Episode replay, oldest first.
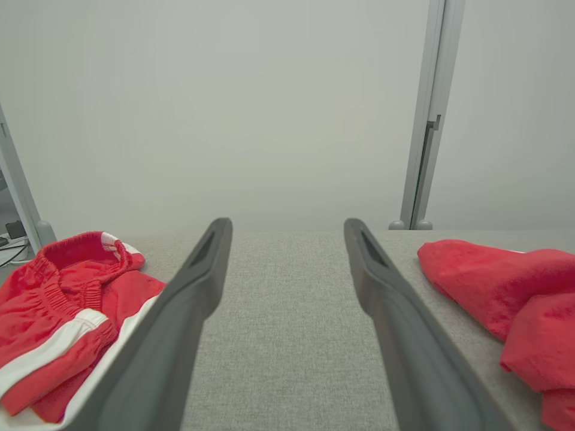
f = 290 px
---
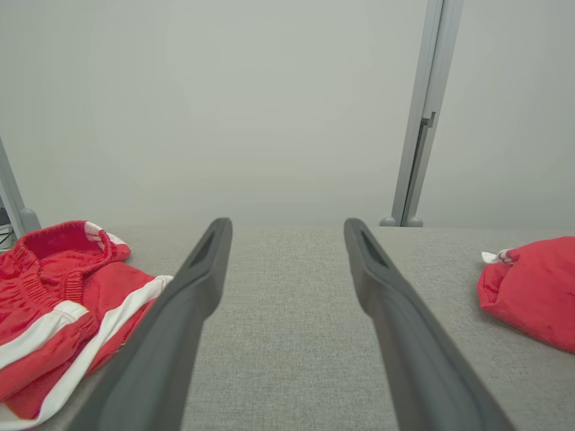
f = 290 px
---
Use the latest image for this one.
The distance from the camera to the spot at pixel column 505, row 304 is 24.6cm.
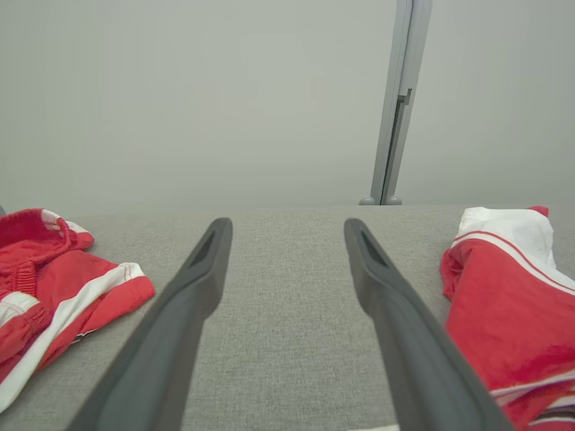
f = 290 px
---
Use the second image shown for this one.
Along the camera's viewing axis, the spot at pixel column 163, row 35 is 58.1cm out.
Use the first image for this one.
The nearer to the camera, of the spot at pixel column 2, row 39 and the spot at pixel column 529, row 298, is the spot at pixel column 529, row 298.
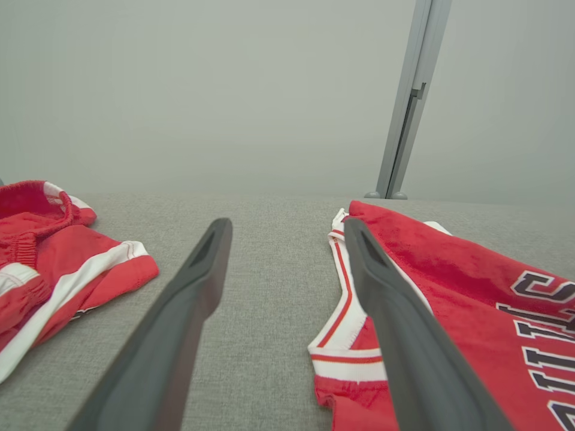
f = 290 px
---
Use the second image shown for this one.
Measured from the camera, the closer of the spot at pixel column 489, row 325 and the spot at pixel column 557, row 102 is the spot at pixel column 489, row 325.
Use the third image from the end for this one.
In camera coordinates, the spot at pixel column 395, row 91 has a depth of 60.8cm.
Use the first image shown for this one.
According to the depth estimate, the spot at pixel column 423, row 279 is 32.4cm from the camera.
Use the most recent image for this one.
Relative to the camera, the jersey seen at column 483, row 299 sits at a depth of 23.8cm.
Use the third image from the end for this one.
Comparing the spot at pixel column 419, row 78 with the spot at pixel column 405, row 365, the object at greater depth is the spot at pixel column 419, row 78.
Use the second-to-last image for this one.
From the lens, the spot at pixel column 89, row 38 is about 56.0cm away.
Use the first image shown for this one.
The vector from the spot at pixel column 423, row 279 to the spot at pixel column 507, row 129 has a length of 53.0cm.
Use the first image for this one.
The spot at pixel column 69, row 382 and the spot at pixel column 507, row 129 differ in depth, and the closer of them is the spot at pixel column 69, row 382.
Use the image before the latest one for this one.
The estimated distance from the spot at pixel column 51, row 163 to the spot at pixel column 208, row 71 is 44.0cm.
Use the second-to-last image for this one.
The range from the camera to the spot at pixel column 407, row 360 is 6.1cm.
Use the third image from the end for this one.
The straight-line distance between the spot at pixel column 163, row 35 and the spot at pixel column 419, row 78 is 53.5cm.
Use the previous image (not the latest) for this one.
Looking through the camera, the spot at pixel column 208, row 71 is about 59.4cm away.
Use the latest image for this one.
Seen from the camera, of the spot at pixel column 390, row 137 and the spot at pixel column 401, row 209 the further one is the spot at pixel column 390, row 137.
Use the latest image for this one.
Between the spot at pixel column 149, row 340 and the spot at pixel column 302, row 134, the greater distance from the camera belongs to the spot at pixel column 302, row 134.
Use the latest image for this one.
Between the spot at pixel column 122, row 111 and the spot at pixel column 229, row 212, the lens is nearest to the spot at pixel column 229, row 212.
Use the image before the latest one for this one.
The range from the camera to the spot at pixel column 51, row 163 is 68.5cm.
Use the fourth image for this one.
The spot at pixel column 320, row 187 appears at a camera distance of 72.5cm.
